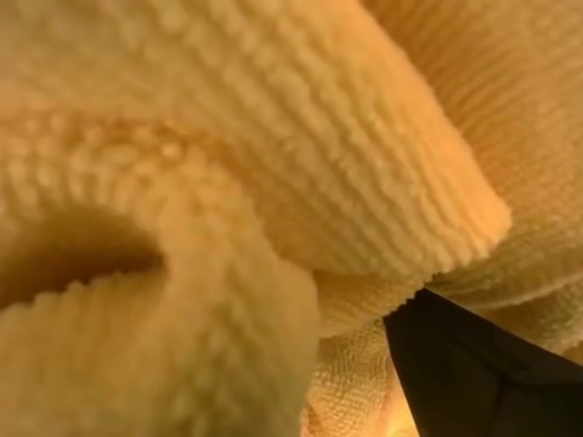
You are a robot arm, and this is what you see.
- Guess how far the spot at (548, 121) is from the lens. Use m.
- 0.070 m
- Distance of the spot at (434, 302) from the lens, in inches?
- 3.3 in
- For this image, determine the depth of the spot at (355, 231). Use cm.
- 6.4 cm
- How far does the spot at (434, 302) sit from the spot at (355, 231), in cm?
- 3.2 cm
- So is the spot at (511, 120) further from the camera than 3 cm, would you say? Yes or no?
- yes
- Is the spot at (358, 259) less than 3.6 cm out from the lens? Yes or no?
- no
